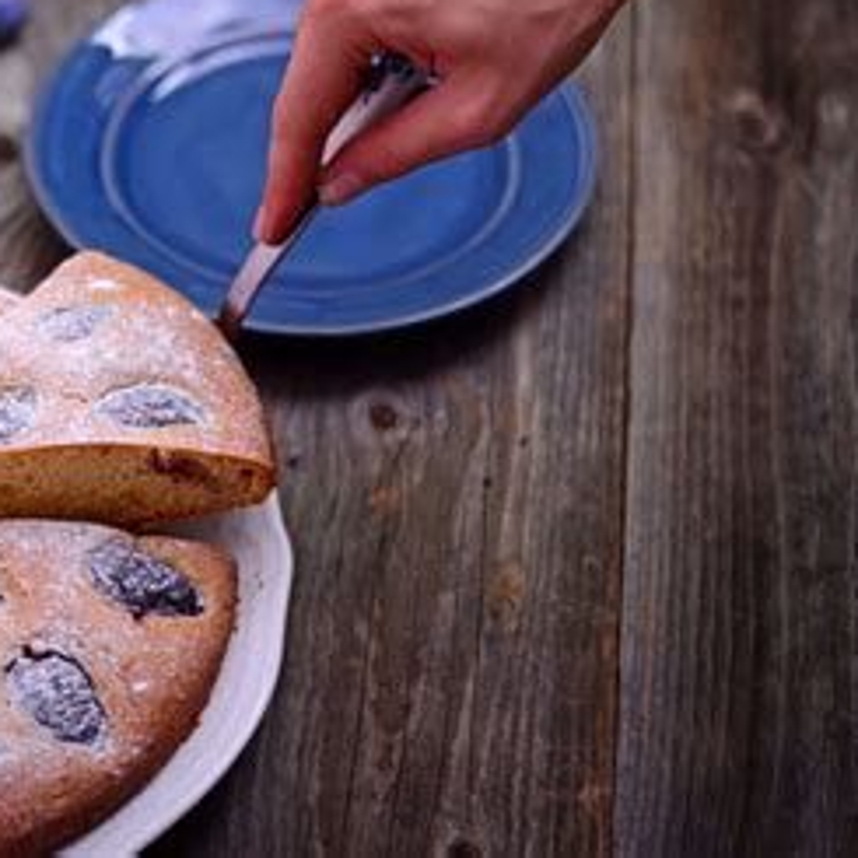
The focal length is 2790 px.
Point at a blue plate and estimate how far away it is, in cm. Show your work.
Location: (204, 169)
Endpoints: (43, 99), (555, 246)
Size in the image = sqrt((555 - 43)^2 + (246 - 99)^2) = 533 px
Actual size ≈ 19.3 cm
Distance = focal length * actual size / size in the image = 2790 * 19.3 / 533 = 101.0 cm
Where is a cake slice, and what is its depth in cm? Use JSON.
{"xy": [96, 411], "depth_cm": 86.5}
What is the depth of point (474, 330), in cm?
97.8
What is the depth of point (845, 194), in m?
1.015
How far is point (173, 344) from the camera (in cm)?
88.4
